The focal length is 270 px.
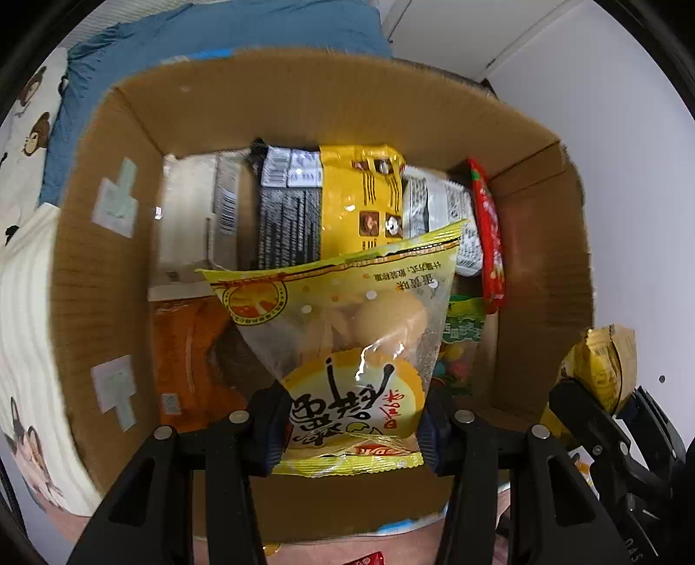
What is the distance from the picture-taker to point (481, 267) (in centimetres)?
18.2

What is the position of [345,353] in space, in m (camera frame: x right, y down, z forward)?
(-0.001, 0.017, 0.074)

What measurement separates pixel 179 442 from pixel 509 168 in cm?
27.6

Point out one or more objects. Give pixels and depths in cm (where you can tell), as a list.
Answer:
- clear-and-yellow pastry bag (348, 348)
- small red sachet (369, 559)
- open cardboard box (104, 270)
- orange pack (187, 352): 15.2 cm

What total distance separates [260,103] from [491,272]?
0.645ft

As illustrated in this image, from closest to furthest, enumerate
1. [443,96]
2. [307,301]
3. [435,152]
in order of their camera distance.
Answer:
[307,301] → [443,96] → [435,152]

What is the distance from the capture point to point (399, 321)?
74mm

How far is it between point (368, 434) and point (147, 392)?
0.548 ft

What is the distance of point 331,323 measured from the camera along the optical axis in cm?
7.4

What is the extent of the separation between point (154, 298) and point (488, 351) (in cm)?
27.1

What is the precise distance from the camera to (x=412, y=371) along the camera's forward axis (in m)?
0.078

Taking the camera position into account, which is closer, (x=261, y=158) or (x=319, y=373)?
(x=319, y=373)

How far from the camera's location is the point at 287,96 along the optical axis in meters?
0.124

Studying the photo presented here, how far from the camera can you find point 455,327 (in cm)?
19.2

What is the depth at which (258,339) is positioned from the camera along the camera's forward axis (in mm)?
77

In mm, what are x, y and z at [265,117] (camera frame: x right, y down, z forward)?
(-55, -115, 140)

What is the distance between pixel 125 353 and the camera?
0.128 metres

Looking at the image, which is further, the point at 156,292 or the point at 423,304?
the point at 156,292
